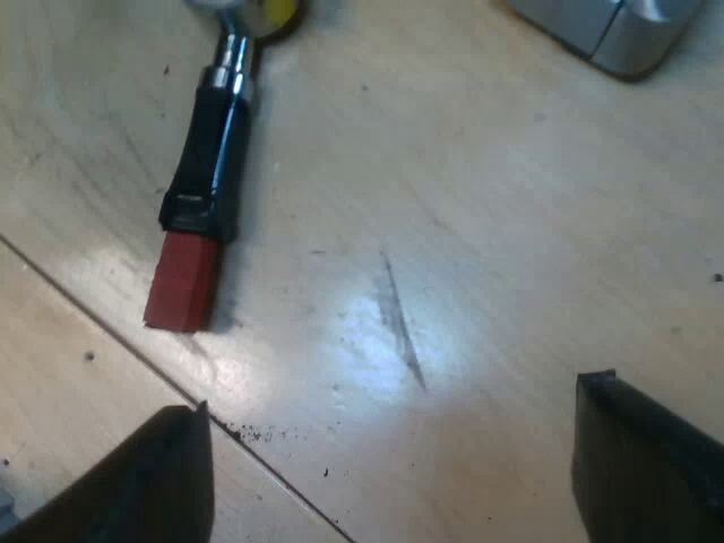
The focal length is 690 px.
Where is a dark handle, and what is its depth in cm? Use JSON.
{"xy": [199, 206], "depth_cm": 31.5}
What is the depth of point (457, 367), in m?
0.319
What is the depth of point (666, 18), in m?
0.275
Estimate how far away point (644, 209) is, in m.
0.315
